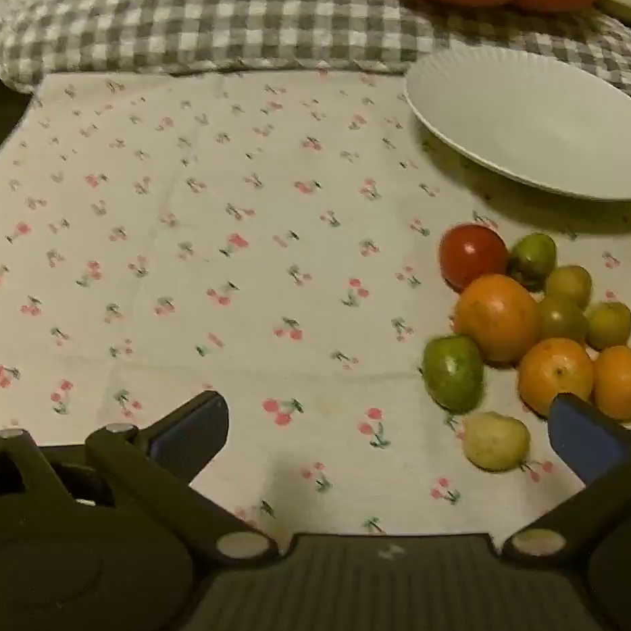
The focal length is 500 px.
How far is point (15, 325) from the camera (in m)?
0.220
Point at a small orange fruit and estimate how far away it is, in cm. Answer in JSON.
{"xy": [556, 368], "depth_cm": 21.1}
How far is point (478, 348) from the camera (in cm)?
22.8
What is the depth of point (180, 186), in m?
0.305
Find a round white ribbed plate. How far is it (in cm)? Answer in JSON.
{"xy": [540, 121], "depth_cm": 39.6}
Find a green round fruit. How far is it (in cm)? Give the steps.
Position in the image: (450, 368)
Endpoints: (451, 336), (451, 412)
Apparent size = 412 − 336 = 76 px
True size ≈ 3.4 cm
Distance from the camera = focal length × true size ÷ apparent size = 500 × 3.4 ÷ 76 = 22.4 cm
